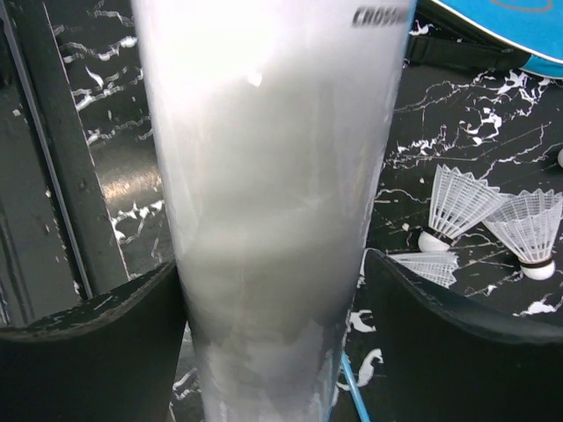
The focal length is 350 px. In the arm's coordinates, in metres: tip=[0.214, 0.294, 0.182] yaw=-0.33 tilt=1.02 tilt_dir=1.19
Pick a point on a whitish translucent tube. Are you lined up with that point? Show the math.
Whitish translucent tube: at (273, 92)
Where the gripper would land, going straight down: (280, 259)
Error right in the image: about -0.007 m
Error up in the image: about 0.027 m
Image right, in the arm's axes = (cos(yaw), sin(yaw)) = (cos(-0.33), sin(-0.33)) = (0.946, -0.324)
Image up, in the arm's axes = (-sin(yaw), cos(yaw)) = (0.324, 0.946)
Move = error right * image right + error up * image up = -0.007 * (0.946, -0.324) + 0.027 * (0.324, 0.946) = (0.002, 0.028) m
Goal = tip + move = (0.214, 0.294) + (0.002, 0.028) = (0.216, 0.322) m
Distance to move = sqrt(0.002^2 + 0.028^2) = 0.028 m
Lined up (within 0.02 m)? 0.028 >= 0.02, so no
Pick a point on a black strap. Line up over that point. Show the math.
Black strap: at (425, 50)
Where the gripper would land, going straight down: (280, 259)
Error right in the image: about 0.158 m
Error up in the image: about 0.212 m
Image right, in the arm's axes = (cos(yaw), sin(yaw)) = (cos(-0.33), sin(-0.33)) = (0.946, -0.324)
Image up, in the arm's axes = (-sin(yaw), cos(yaw)) = (0.324, 0.946)
Move = error right * image right + error up * image up = 0.158 * (0.946, -0.324) + 0.212 * (0.324, 0.946) = (0.218, 0.149) m
Goal = tip + move = (0.214, 0.294) + (0.218, 0.149) = (0.432, 0.443) m
Distance to move = sqrt(0.218^2 + 0.149^2) = 0.264 m
Lined up before moving (within 0.02 m)? 0.264 >= 0.02, so no
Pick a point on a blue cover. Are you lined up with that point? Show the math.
Blue cover: at (529, 25)
Where the gripper would land, going straight down: (280, 259)
Error right in the image: about 0.255 m
Error up in the image: about 0.228 m
Image right, in the arm's axes = (cos(yaw), sin(yaw)) = (cos(-0.33), sin(-0.33)) = (0.946, -0.324)
Image up, in the arm's axes = (-sin(yaw), cos(yaw)) = (0.324, 0.946)
Move = error right * image right + error up * image up = 0.255 * (0.946, -0.324) + 0.228 * (0.324, 0.946) = (0.315, 0.133) m
Goal = tip + move = (0.214, 0.294) + (0.315, 0.133) = (0.529, 0.427) m
Distance to move = sqrt(0.315^2 + 0.133^2) = 0.342 m
Lined up (within 0.02 m)? 0.342 >= 0.02, so no
